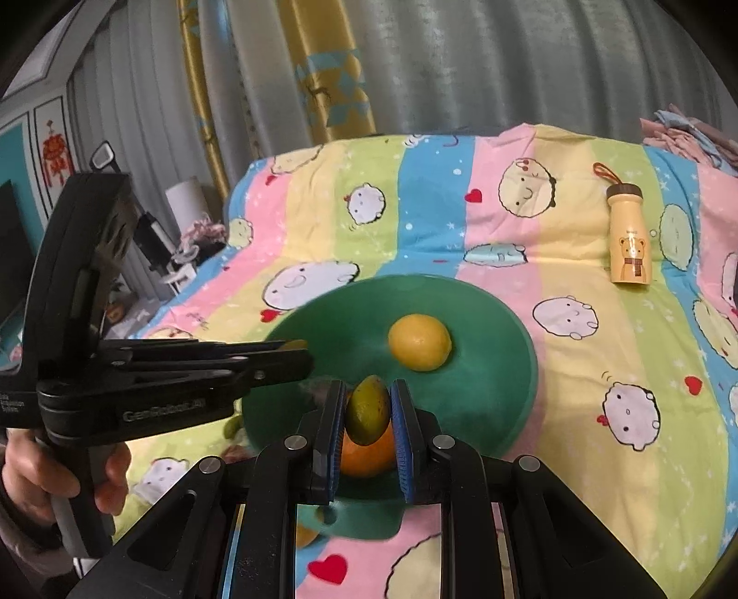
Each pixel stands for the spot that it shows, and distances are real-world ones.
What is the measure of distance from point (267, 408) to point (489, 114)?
883 millimetres

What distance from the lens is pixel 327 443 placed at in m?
0.076

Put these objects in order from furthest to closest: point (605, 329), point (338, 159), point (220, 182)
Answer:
point (220, 182) > point (338, 159) > point (605, 329)

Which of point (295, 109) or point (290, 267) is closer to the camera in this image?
point (290, 267)

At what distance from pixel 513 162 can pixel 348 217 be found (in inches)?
12.10

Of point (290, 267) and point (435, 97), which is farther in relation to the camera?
point (435, 97)

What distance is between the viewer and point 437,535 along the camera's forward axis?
0.142 metres

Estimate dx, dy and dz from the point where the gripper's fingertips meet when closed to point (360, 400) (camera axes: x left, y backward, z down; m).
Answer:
(0.003, 0.021, -0.003)

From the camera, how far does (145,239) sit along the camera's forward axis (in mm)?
1047

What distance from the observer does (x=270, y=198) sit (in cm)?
56.6

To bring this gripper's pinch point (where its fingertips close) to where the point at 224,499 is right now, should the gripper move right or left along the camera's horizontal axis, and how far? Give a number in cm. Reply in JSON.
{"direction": "left", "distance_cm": 3.9}

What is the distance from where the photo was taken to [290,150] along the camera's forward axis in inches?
35.65

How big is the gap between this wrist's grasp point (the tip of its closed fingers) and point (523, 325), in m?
0.123

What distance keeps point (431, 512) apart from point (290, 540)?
155mm

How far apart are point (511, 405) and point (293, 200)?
543mm

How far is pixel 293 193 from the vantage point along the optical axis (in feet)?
1.778

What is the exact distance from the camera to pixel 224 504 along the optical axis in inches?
2.23

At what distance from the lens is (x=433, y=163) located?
417 millimetres

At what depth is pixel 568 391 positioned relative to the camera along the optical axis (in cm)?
19.7

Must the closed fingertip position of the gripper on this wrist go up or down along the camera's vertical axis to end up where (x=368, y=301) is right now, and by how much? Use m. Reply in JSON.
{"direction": "up", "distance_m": 0.050}

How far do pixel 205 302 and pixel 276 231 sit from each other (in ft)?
0.714

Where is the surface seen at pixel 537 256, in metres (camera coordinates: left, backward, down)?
(-0.272, -0.390, -0.094)

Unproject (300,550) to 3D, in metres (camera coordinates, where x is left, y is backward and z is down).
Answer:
(0.047, -0.147, 0.168)

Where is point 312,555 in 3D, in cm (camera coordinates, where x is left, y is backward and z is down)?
(3.8, -14.4, 16.9)

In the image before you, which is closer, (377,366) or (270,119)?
(377,366)

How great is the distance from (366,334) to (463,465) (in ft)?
0.748

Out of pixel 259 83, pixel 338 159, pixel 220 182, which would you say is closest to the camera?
pixel 338 159
